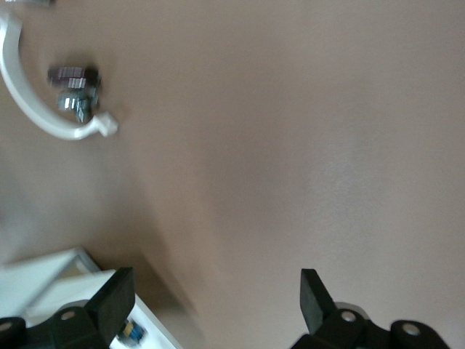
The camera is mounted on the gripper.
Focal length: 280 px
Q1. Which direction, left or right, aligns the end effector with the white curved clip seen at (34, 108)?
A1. left

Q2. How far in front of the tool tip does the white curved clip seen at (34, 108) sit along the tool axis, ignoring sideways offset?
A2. 26.4 centimeters

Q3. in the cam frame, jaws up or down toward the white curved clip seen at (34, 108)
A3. up

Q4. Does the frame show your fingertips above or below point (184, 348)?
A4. above

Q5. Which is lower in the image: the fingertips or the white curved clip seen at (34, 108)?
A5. the fingertips

